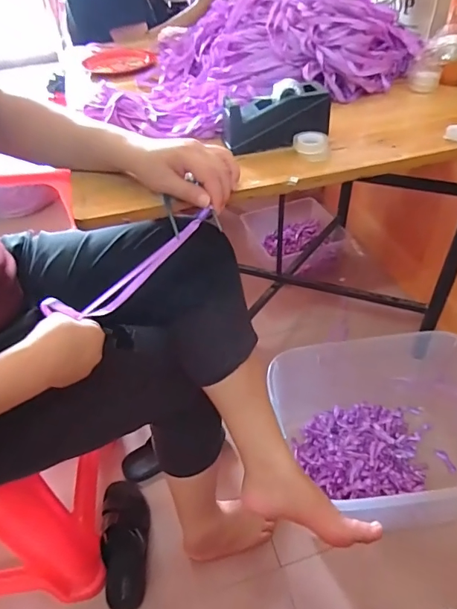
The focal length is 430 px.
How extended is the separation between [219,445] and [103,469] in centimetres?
42.8

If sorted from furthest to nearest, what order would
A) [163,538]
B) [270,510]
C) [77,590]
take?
[163,538], [77,590], [270,510]

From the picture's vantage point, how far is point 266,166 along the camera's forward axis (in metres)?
0.596

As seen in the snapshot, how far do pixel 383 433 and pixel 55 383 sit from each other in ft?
2.653

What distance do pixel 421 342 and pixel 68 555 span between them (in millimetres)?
979

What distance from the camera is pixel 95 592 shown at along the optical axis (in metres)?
0.851

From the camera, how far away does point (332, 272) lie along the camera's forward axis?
1.433 m

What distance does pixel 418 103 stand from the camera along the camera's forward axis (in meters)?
0.720

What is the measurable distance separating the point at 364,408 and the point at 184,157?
807 mm

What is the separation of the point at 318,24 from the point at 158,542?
3.417 feet

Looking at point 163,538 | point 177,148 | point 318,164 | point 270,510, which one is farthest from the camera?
point 163,538

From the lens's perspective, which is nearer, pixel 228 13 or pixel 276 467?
pixel 276 467

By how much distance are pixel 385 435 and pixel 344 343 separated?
11.51 inches

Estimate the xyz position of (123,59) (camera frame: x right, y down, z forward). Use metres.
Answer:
(-0.236, -0.548, 0.962)

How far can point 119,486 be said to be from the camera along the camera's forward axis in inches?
37.58

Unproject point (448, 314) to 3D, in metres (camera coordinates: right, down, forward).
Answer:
(0.609, 0.028, 1.189)

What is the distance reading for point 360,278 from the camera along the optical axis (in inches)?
61.14

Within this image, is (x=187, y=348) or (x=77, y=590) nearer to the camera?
(x=187, y=348)

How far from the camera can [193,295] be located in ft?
2.133

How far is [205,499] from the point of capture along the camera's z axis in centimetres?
84.2

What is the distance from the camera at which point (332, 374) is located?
123.4cm

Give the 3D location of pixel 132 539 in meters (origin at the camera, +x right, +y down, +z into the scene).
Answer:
(-0.196, 0.482, 0.881)

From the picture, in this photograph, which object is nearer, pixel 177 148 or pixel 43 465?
pixel 177 148
